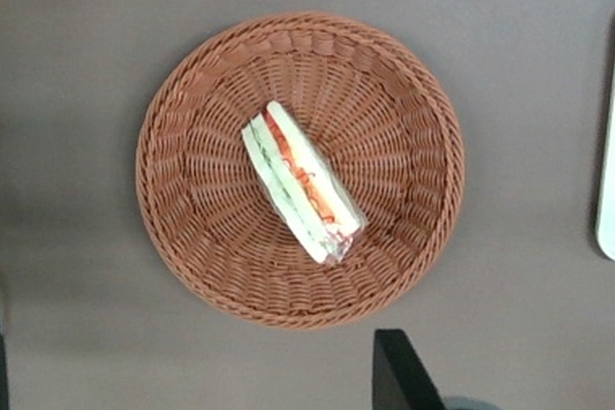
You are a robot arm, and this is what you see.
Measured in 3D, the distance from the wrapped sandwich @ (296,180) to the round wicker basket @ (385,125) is 11.8 cm.
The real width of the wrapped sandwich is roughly 5.8 cm.
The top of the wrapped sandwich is 12.7 cm above the table.
